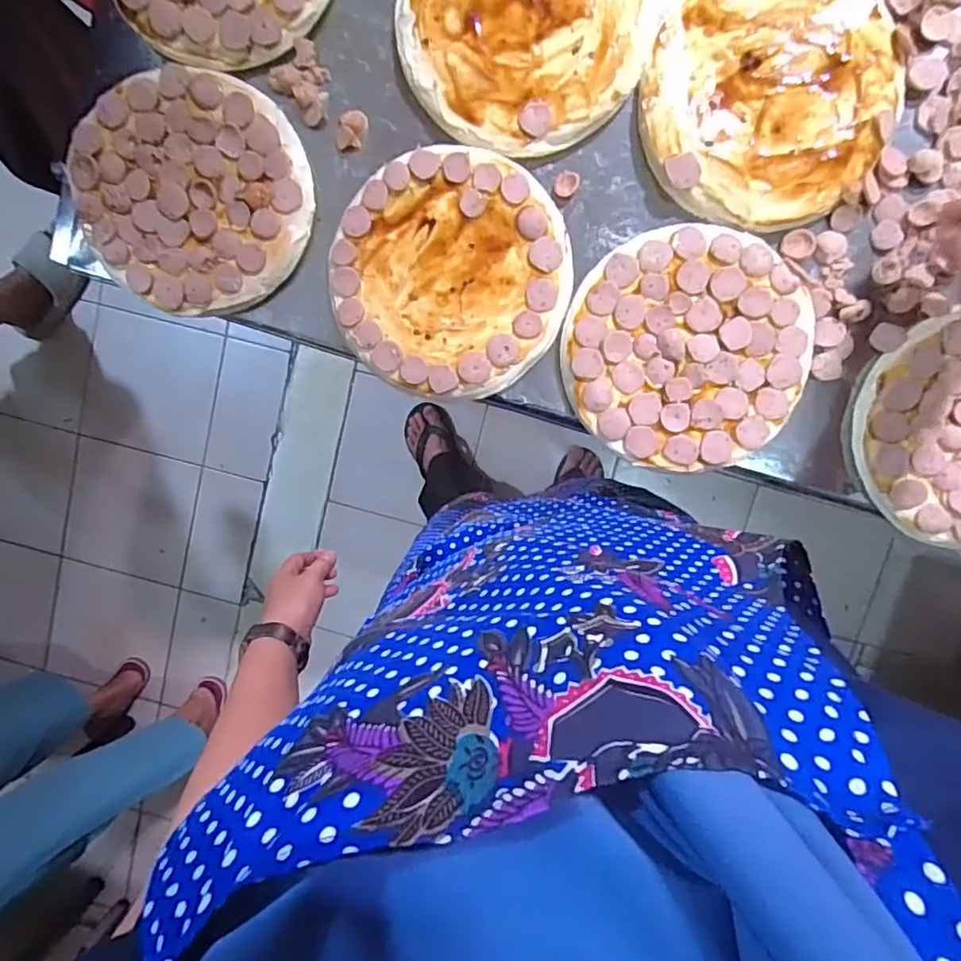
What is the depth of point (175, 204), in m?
0.511
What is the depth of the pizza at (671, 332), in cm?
50.2
